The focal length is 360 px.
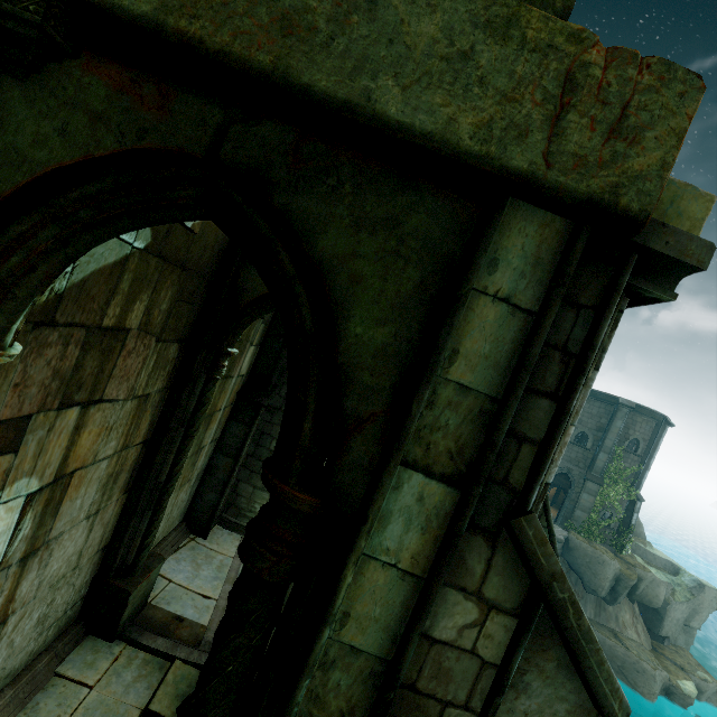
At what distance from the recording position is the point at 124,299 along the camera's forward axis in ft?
13.1

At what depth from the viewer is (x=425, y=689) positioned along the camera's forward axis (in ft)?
6.23

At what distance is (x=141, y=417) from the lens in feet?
17.5

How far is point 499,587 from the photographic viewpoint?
1.89m

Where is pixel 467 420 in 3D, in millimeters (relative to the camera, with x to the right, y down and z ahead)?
(553, 315, 1813)

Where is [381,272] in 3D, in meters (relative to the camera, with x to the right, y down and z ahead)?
(0.12, -0.44, 1.86)

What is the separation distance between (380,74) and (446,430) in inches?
68.1

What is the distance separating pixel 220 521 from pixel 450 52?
447 inches

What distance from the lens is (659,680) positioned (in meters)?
18.9

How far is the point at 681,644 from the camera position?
2392cm

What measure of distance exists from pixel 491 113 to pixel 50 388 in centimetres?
426

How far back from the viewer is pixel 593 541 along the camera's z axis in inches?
923

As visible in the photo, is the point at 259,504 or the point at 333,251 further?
the point at 259,504

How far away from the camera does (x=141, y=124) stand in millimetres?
1847

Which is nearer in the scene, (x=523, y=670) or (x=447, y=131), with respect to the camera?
(x=447, y=131)

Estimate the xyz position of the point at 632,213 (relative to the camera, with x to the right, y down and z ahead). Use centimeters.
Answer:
(128, -68, 167)

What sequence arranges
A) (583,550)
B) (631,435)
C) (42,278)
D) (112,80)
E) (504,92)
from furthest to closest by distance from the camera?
(631,435), (583,550), (42,278), (112,80), (504,92)

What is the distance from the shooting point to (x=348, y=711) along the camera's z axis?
185 cm

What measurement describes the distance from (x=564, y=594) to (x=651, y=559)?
3463 centimetres

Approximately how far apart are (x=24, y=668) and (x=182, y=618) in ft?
7.89

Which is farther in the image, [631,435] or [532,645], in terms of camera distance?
[631,435]

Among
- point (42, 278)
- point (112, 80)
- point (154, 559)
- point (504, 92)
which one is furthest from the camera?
point (154, 559)

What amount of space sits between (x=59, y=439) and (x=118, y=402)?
823mm
